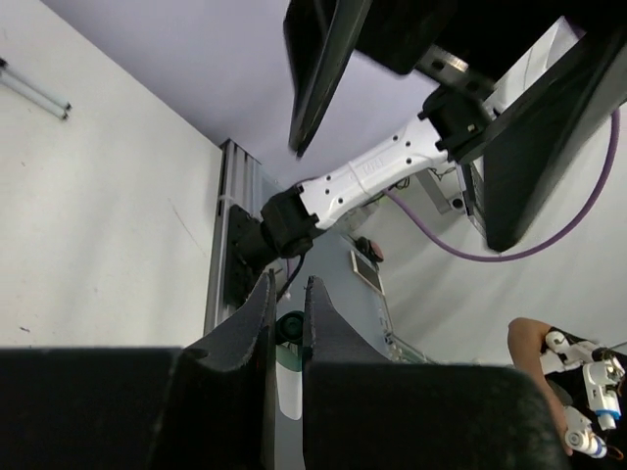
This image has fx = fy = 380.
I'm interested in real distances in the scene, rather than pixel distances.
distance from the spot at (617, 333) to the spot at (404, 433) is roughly 97 in
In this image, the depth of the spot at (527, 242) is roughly 50 in.
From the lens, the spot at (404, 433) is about 1 in away.
